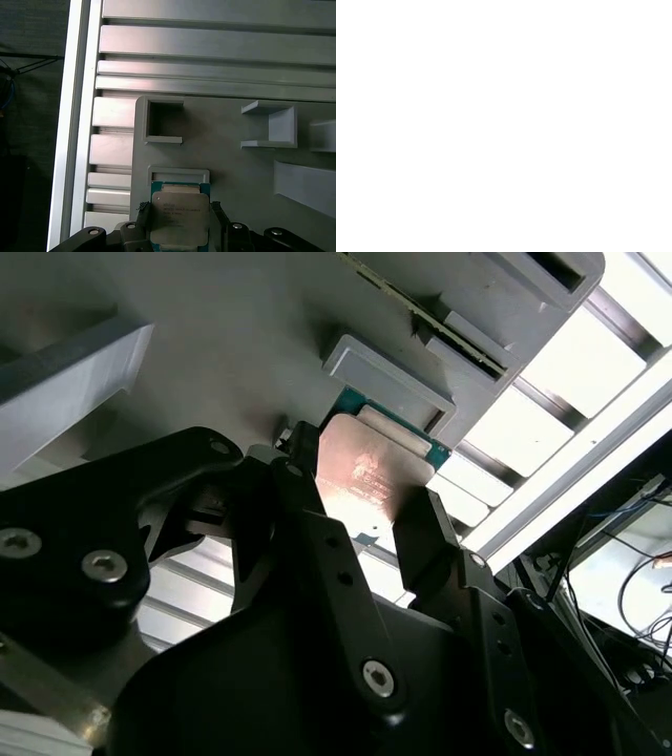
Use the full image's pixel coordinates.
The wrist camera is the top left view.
front-most of the grey plastic fixture near (236, 178), the spot at pixel (124, 226) = spot at pixel (124, 226)
front-most of the cpu near (179, 213), the spot at pixel (142, 167) = cpu near (179, 213)
front-most of the spot at pixel (90, 167), the spot at pixel (33, 12) = spot at pixel (90, 167)
